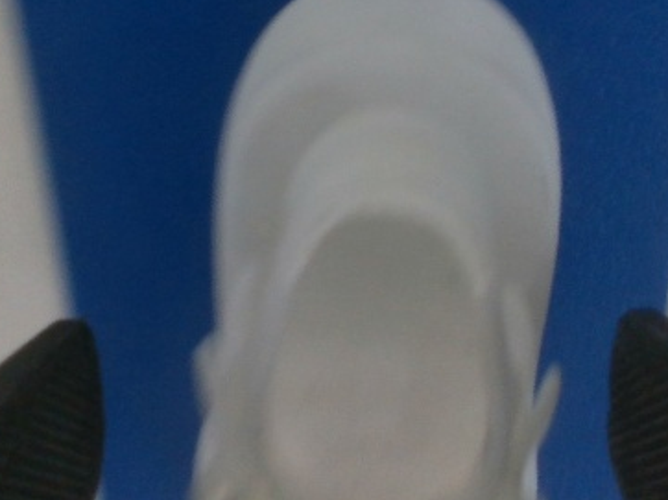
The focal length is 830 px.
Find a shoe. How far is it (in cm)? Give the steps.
Pixel: (390, 168)
Endpoints: (217, 234), (557, 237)
Span in pixels = √((557 − 217)² + (237 − 234)²) = 340 px
Physical span ≈ 6.2 cm
Depth = focal length × physical span / span in pixels = 830 × 6.2 / 340 = 15.1 cm
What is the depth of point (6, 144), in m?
0.155
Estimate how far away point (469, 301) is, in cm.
14.8
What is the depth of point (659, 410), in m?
0.102
